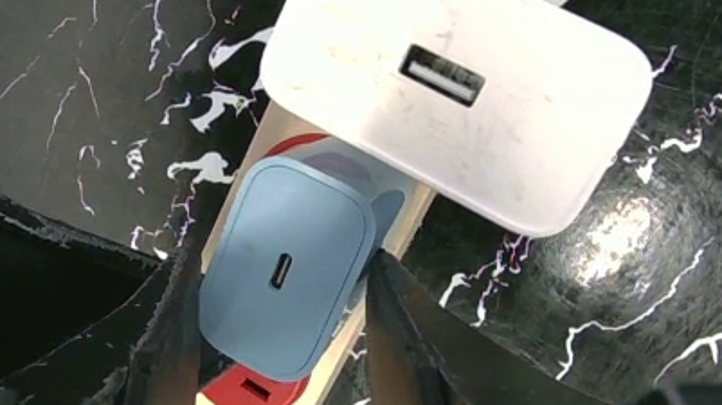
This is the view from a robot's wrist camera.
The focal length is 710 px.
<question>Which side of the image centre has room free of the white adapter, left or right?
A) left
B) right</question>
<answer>A) left</answer>
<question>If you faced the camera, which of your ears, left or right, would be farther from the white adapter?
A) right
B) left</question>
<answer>A) right</answer>
